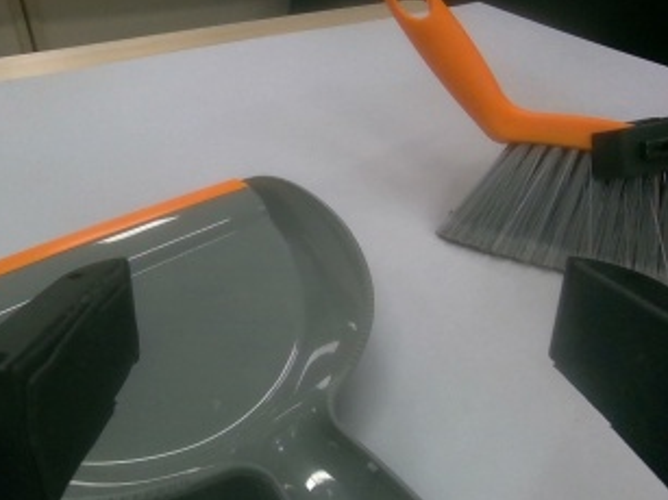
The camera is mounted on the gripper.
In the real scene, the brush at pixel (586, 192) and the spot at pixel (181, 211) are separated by 0.20 meters, point to point.
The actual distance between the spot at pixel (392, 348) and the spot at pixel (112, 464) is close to 0.11 meters.
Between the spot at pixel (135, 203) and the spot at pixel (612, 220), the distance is 0.24 meters.
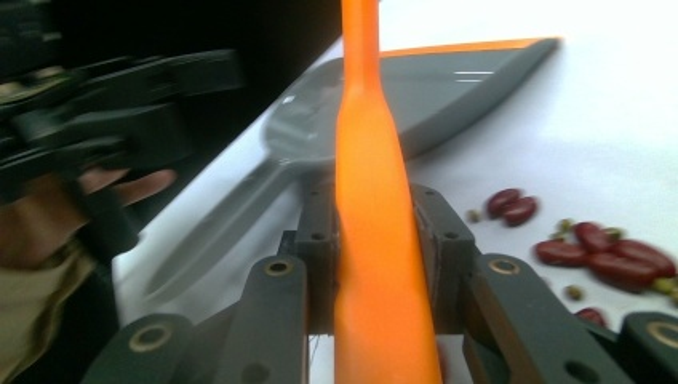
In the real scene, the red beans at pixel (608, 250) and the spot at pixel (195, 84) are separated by 0.22 meters, point to point.
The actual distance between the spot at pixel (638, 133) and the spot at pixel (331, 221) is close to 0.13 meters.
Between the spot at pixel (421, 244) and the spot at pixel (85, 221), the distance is 0.21 meters.
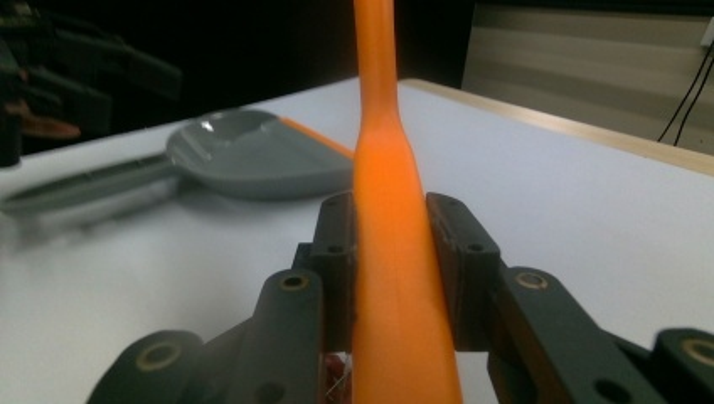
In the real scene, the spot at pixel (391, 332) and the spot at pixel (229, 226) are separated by 0.21 meters, point to point.
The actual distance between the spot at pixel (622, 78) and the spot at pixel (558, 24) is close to 0.27 meters.
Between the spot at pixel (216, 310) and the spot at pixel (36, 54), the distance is 0.21 meters.
